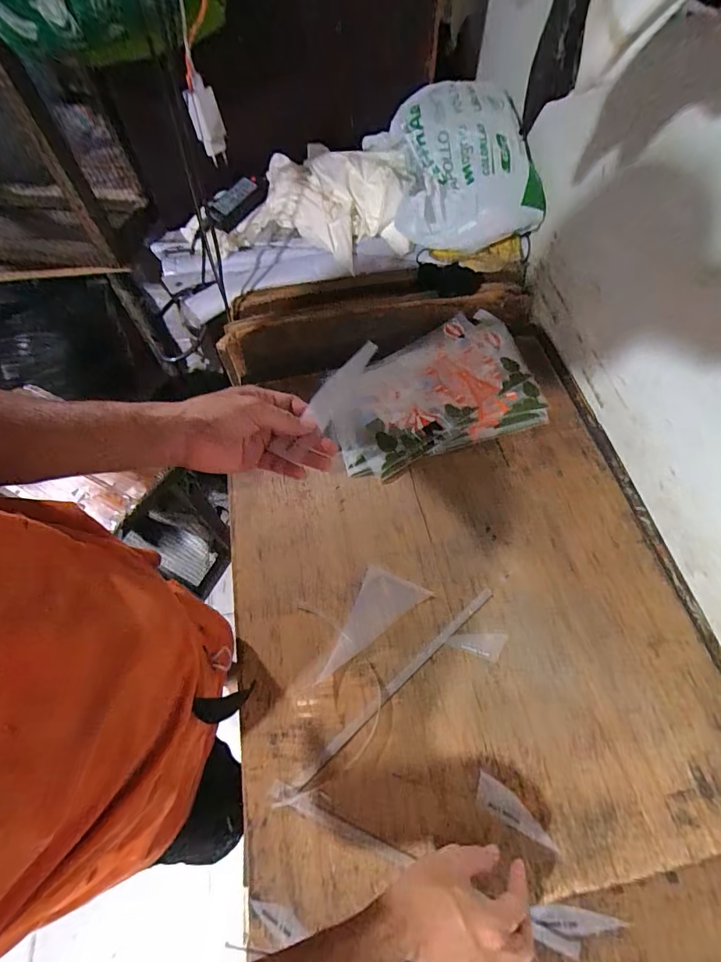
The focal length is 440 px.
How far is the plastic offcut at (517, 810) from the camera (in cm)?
49.4
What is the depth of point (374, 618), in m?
0.593
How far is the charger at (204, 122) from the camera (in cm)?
61.6
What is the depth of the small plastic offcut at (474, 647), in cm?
58.0
